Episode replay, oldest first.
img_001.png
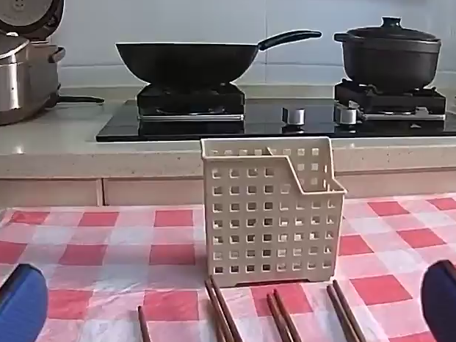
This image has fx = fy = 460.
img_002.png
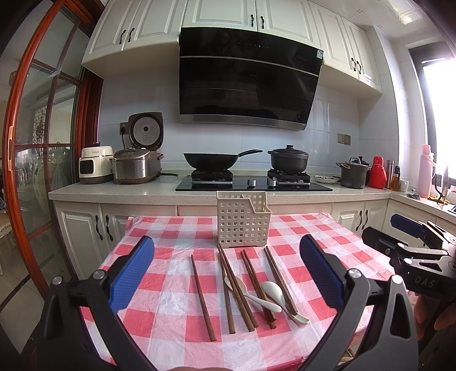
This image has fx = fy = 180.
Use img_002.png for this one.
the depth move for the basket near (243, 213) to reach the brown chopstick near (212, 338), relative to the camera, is closer
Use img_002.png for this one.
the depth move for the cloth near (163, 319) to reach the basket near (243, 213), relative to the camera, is farther
